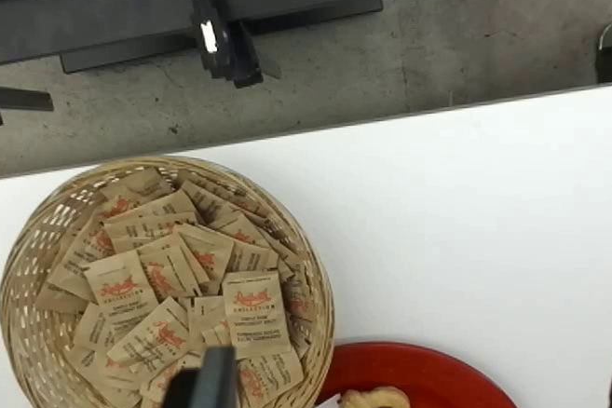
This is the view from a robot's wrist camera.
> depth from camera for the brown paper packet at (251, 291)
[1] 50.5 cm [2] 24.7 cm
1
> open gripper how much for the brown paper packet at (251, 291)?
[1] 7.3 cm [2] 4.4 cm [3] 20.5 cm [4] 12.3 cm
2
> Sanity check: how long is the brown paper packet at (251, 291) really?
[1] 12.4 cm [2] 6.3 cm [3] 3.2 cm
2
